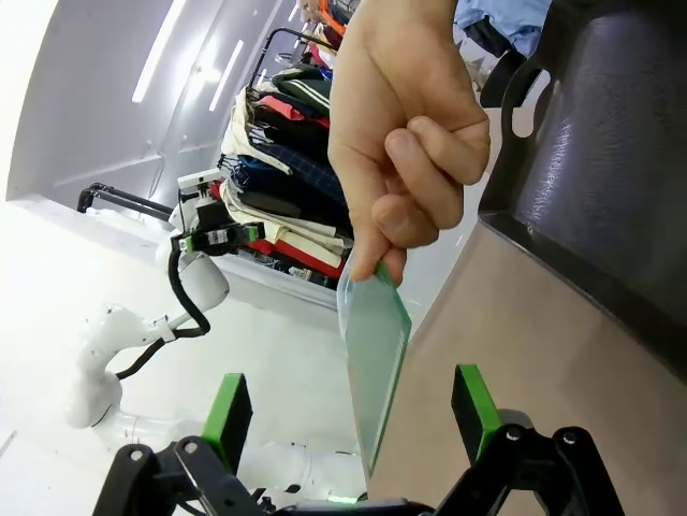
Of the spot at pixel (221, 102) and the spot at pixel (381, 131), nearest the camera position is the spot at pixel (381, 131).
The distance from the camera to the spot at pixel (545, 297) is 33.8 centimetres.
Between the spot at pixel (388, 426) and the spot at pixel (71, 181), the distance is 266.9 centimetres.
